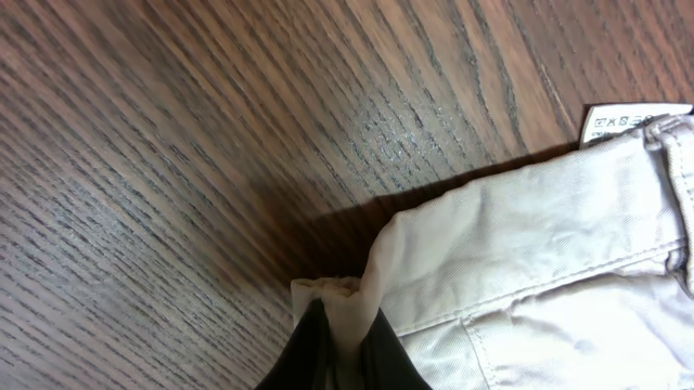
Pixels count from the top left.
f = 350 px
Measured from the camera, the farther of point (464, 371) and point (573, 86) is point (464, 371).
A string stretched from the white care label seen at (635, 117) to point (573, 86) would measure 2.5 centimetres.
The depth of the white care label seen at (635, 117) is 10.5 centimetres.
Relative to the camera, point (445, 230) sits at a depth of 10.3 centimetres.
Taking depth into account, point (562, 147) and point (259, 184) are 8.8 centimetres apart.
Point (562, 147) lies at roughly 10.4 centimetres from the camera.
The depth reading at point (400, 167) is 9.6 centimetres.
